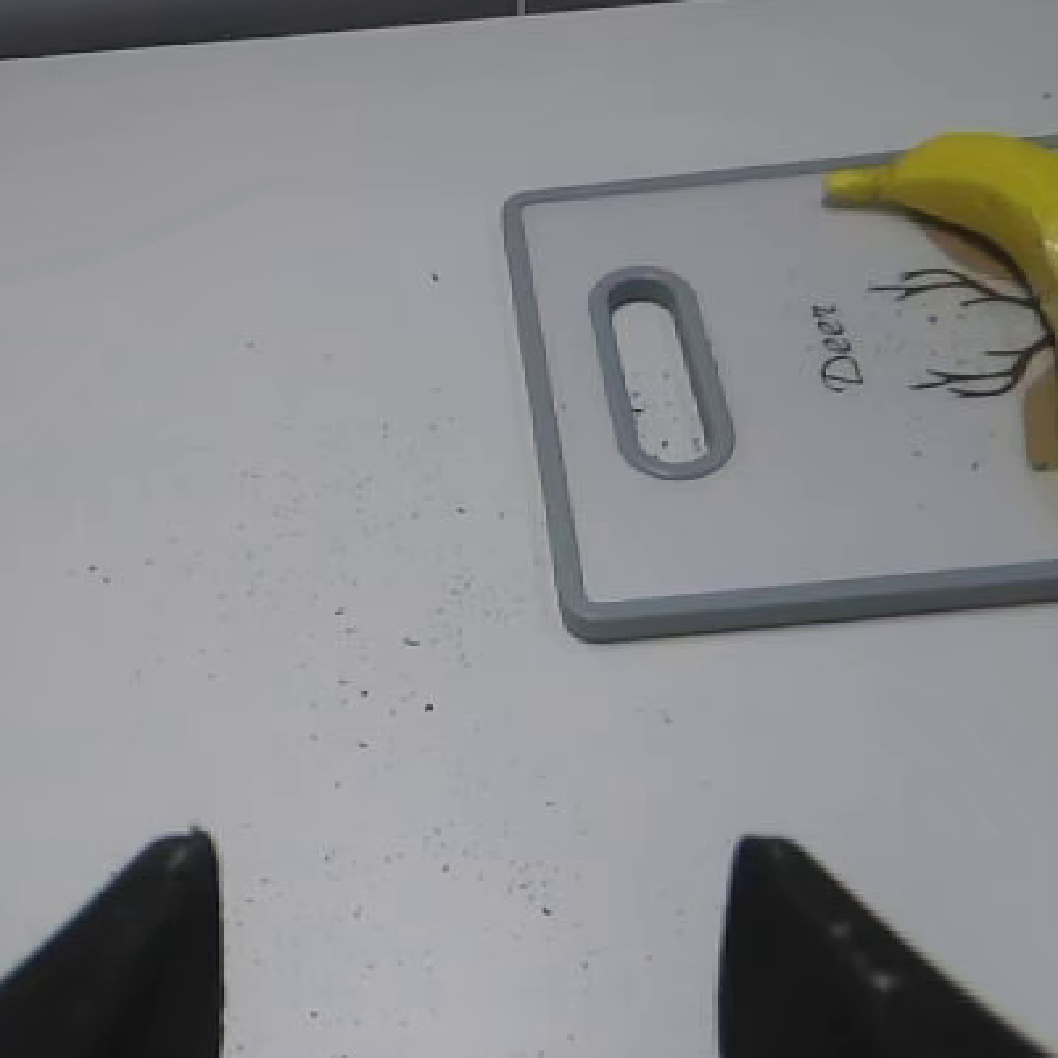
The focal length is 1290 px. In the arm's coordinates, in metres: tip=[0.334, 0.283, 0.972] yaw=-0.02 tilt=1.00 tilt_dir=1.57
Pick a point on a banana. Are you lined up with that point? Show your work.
Banana: pixel (1040, 207)
Where the gripper would land if lowered vertically: below the picture
Gap right in the picture ~ 0.200 m
Gap up in the picture ~ 0.342 m
Picture right, in the arm's axes = (cos(yaw), sin(yaw)) = (cos(-0.02), sin(-0.02)) = (1.000, -0.020)
Picture up, in the arm's axes = (-sin(yaw), cos(yaw)) = (0.020, 1.000)
Move = gap right * picture right + gap up * picture up = 0.200 * (1.000, -0.020) + 0.342 * (0.020, 1.000) = (0.207, 0.338) m
Goal = tip + move = (0.334, 0.283) + (0.207, 0.338) = (0.541, 0.621) m
Length of the move = sqrt(0.207**2 + 0.338**2) = 0.396 m
Lined up (within 0.02 m)? 0.396 >= 0.02, so no
